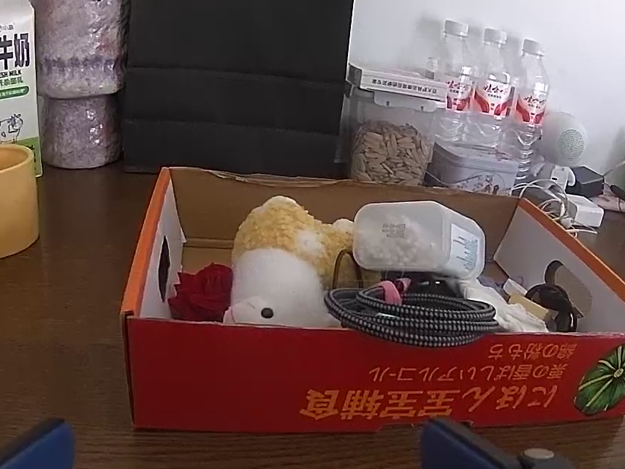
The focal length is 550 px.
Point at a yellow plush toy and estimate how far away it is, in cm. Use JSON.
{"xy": [286, 253], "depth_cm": 32.4}
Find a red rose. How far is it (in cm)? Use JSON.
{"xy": [200, 296], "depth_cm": 34.6}
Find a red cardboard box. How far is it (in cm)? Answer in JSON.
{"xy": [197, 375], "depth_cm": 25.8}
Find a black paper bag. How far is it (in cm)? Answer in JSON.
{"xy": [241, 12], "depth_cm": 56.2}
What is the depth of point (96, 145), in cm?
64.2
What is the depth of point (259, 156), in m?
0.638
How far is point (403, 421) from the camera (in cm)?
28.3
